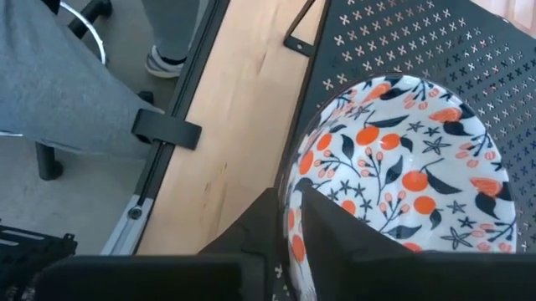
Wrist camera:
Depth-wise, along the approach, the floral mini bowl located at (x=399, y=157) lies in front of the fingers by 4.4 cm.
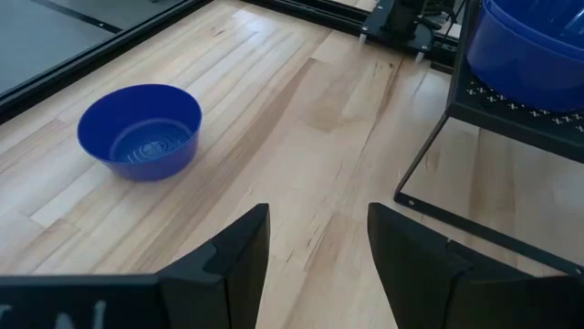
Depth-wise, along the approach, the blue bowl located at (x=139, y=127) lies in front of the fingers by 25.1 cm.
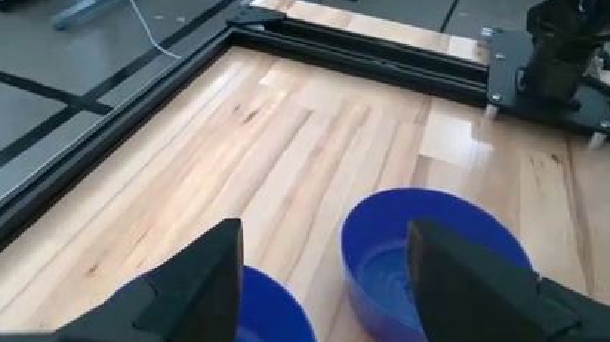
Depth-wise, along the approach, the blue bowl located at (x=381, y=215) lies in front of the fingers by 21.1 cm.
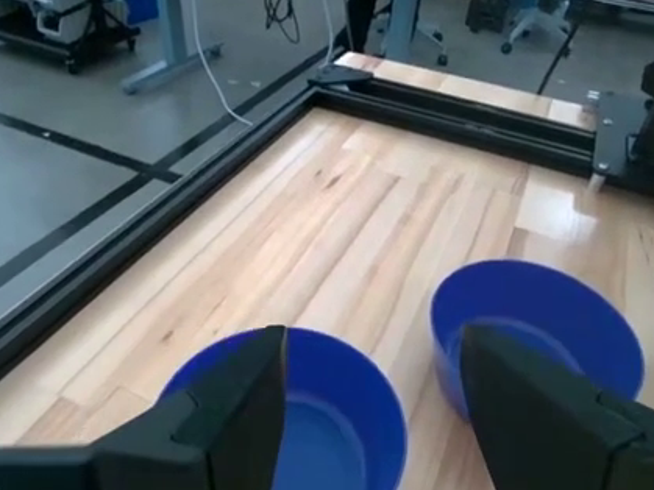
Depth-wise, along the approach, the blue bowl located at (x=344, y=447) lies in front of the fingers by 12.9 cm.
